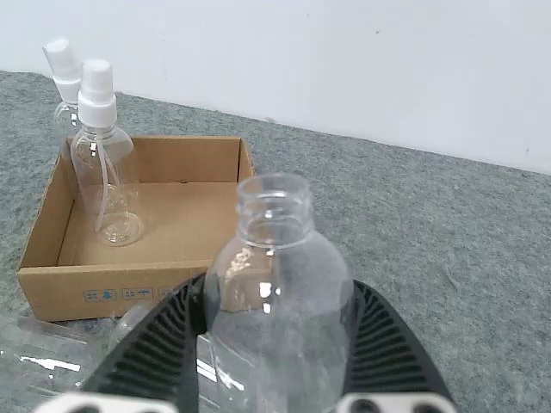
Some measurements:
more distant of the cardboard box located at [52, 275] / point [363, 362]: cardboard box located at [52, 275]
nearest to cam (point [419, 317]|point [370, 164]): point [419, 317]
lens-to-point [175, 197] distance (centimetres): 46.0
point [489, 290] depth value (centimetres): 43.8
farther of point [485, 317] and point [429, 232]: point [429, 232]
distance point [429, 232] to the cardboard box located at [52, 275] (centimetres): 41.1
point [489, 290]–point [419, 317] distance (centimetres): 10.3
